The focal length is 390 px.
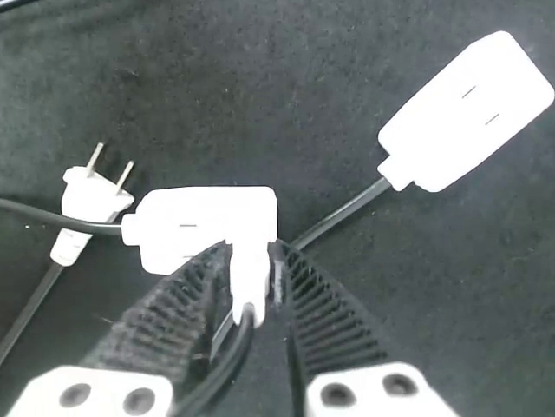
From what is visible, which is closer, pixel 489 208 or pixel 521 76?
pixel 521 76

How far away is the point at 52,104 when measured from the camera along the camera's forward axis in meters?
0.148

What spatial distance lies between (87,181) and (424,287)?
5.42 inches

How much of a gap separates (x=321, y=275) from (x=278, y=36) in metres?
0.088

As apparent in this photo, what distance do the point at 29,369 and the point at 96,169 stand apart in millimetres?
94

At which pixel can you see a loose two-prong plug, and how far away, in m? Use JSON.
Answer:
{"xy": [91, 190], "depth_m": 0.147}

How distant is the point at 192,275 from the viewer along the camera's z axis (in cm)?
10.3

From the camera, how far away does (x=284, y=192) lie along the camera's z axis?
0.153 metres

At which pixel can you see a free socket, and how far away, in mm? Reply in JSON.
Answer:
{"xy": [468, 109], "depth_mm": 126}

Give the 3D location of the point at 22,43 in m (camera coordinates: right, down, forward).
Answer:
(-0.092, -0.058, 0.145)

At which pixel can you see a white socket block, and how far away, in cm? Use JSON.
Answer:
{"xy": [200, 223], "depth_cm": 13.3}

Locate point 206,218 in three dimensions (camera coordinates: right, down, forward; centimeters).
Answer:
(-2.2, 0.5, 13.3)

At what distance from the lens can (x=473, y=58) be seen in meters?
0.124

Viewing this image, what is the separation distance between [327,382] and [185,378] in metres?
0.027

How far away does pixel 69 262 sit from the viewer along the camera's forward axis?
0.156 metres

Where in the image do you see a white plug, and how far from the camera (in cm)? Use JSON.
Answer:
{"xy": [251, 272], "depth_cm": 11.2}

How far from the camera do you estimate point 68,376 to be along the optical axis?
73 mm

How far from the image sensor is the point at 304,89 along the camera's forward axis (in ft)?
0.477

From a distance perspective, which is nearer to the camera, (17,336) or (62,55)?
(62,55)

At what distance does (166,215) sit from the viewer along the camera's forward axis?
0.133 metres
